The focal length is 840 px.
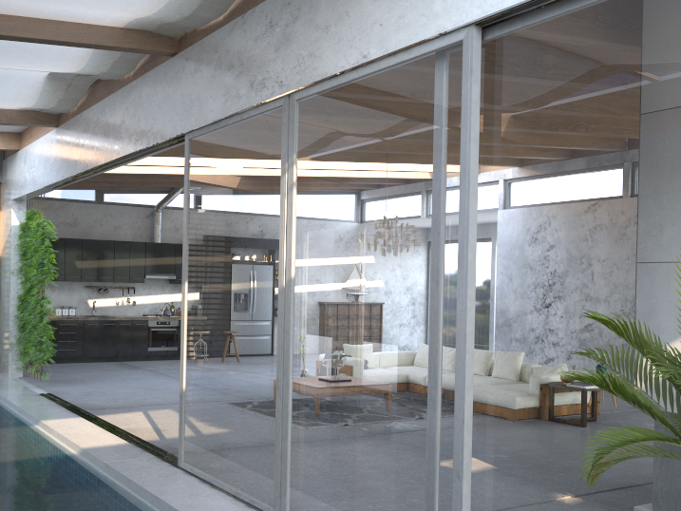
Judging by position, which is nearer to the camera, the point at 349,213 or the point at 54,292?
the point at 349,213

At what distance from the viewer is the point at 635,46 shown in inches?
126

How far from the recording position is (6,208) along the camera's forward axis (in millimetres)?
13762

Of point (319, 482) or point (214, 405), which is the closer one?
point (319, 482)

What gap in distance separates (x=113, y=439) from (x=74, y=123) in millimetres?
3963

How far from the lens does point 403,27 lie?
172 inches

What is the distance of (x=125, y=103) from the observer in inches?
332

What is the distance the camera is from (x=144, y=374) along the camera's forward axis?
1397cm

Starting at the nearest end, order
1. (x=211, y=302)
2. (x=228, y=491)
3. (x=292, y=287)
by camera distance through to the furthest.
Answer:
1. (x=292, y=287)
2. (x=228, y=491)
3. (x=211, y=302)

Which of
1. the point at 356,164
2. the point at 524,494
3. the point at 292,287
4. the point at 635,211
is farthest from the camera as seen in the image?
the point at 292,287

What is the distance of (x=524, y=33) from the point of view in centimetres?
373

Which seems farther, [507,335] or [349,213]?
[349,213]

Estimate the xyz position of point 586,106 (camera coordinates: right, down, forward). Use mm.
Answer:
(999, -604, 3393)

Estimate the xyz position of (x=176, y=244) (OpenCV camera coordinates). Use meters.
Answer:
(-3.26, -0.21, 17.03)

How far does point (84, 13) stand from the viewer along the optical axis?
6.61 metres

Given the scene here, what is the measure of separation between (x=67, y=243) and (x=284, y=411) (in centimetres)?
1166

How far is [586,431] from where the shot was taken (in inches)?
130

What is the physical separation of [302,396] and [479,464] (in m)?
1.59

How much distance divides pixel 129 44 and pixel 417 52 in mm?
3574

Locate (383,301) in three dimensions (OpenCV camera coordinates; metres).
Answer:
(0.23, 0.24, 4.46)

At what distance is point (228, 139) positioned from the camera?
20.7ft

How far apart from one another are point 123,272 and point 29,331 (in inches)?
149

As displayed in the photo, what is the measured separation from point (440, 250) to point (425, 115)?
69 cm
